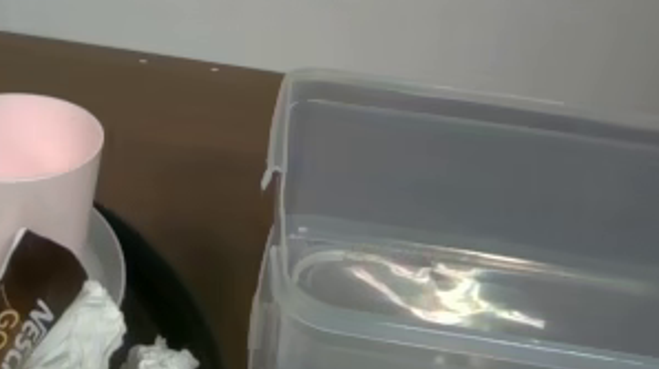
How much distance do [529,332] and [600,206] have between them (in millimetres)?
80

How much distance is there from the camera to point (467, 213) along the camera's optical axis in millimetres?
415

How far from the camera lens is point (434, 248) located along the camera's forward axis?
0.427 metres

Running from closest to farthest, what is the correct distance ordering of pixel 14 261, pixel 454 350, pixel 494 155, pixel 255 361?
1. pixel 454 350
2. pixel 14 261
3. pixel 255 361
4. pixel 494 155

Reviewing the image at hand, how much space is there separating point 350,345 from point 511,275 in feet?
0.746

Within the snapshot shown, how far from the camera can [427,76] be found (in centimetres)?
63.0

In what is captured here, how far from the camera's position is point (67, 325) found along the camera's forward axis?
0.245 meters

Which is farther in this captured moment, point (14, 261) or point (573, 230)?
point (573, 230)

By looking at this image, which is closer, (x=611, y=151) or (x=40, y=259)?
(x=40, y=259)

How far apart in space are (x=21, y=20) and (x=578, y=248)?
48.1 centimetres

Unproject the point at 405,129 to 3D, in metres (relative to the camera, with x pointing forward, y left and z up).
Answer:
(0.381, -0.037, 0.029)

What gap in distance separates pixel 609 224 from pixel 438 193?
94mm

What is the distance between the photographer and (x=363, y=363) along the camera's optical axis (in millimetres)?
225

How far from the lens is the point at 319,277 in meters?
0.391

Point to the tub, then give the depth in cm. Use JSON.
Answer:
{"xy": [565, 299], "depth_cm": 42.0}

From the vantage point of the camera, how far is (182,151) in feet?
1.577

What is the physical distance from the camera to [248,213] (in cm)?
43.4

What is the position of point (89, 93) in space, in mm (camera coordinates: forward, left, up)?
(531, 185, 70)
